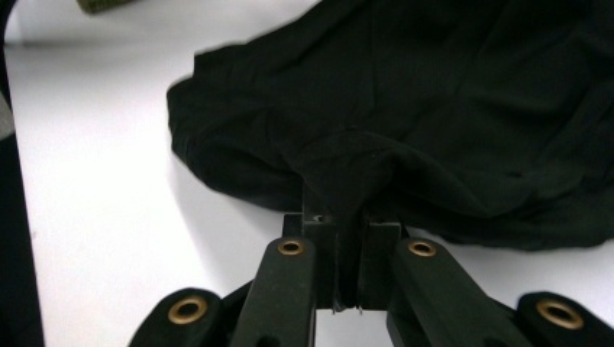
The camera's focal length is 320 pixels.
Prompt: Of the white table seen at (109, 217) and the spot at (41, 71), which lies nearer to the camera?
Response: The white table seen at (109, 217)

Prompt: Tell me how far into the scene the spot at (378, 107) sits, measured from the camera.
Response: 21.0cm

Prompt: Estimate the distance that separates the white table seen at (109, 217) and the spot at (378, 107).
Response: 17.8cm

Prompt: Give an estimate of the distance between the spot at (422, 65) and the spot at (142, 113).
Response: 20.3cm

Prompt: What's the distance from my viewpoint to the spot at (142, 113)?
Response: 22.5cm

